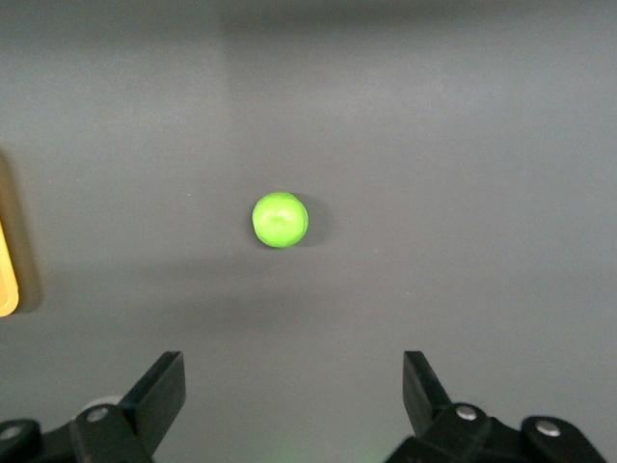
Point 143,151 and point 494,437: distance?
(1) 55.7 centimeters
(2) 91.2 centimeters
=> 1
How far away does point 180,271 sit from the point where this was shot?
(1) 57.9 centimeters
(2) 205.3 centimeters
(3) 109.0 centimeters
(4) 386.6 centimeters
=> 1
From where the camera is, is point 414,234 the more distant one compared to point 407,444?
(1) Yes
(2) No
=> 1
